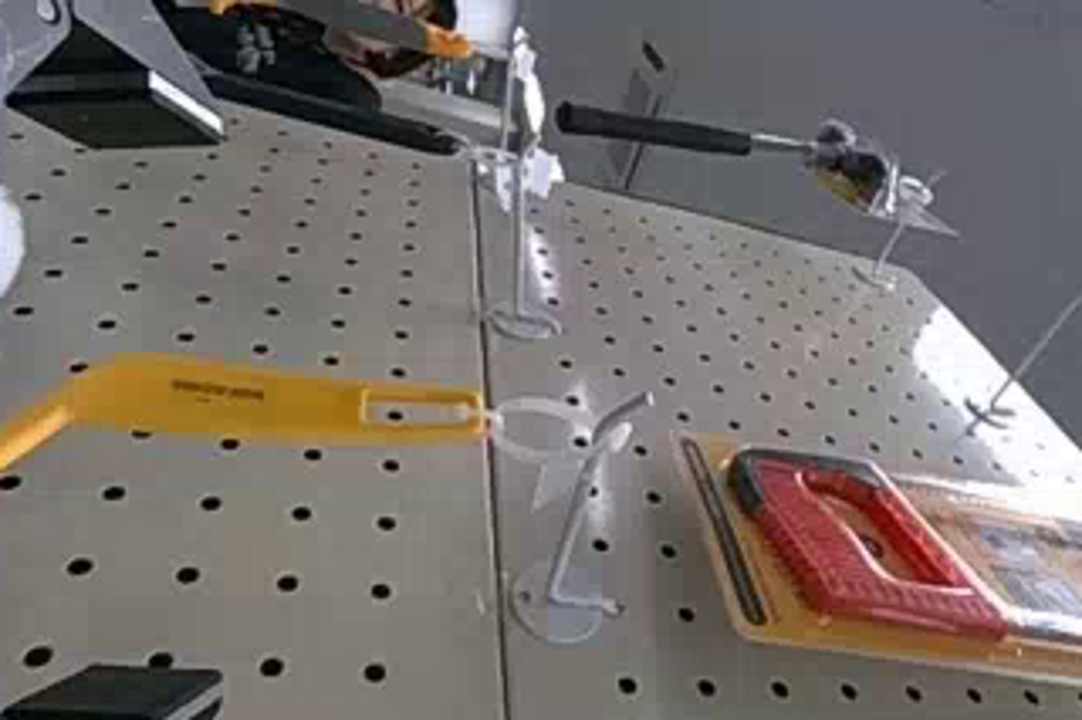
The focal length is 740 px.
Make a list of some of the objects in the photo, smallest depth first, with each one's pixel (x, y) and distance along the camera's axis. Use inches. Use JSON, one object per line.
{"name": "metal pegboard hook", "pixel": [556, 600], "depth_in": 10.1}
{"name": "black handled tool", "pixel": [576, 120], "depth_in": 17.6}
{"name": "metal pegboard hook", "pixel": [911, 197], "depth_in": 21.1}

